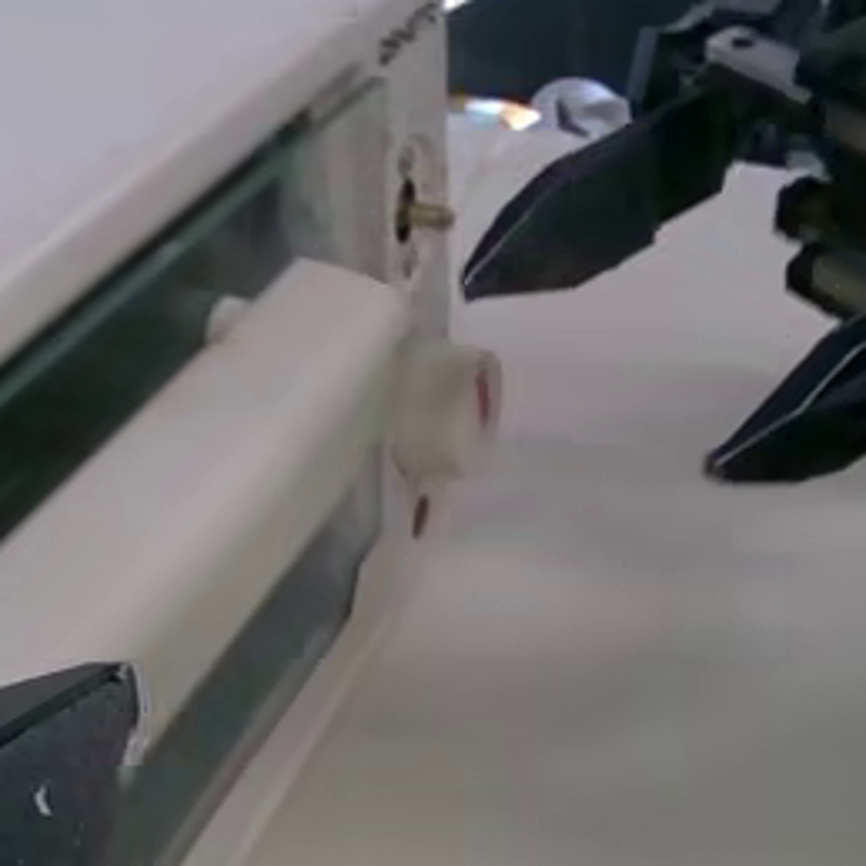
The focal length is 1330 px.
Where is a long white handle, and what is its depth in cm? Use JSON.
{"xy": [148, 556], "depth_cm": 18.6}
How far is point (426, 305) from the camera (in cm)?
30.1
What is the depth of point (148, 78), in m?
0.242
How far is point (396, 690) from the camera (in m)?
0.375
